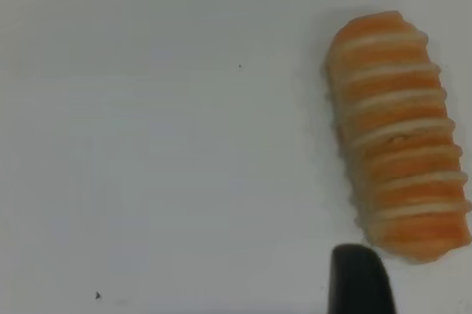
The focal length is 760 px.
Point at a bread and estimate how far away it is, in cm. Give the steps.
Pixel: (401, 153)
Opposite edges: (365, 16), (431, 259)
Apparent span = sqrt((431 - 365)^2 + (259 - 16)^2) = 252 px
Real span ≈ 14.6 cm
Distance = focal length * real span / apparent span = 760 * 14.6 / 252 = 44.0 cm
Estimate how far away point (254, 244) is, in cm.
45.2
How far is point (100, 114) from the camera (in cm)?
47.9
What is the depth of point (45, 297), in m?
0.448
